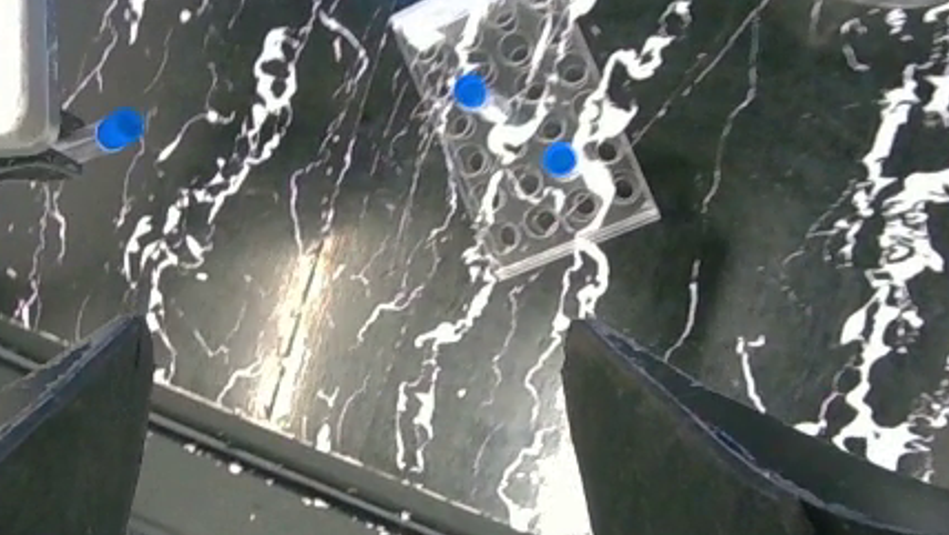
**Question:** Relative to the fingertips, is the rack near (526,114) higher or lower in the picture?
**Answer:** higher

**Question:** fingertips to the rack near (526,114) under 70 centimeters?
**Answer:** yes

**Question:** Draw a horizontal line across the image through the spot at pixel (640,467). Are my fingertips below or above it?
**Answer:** above

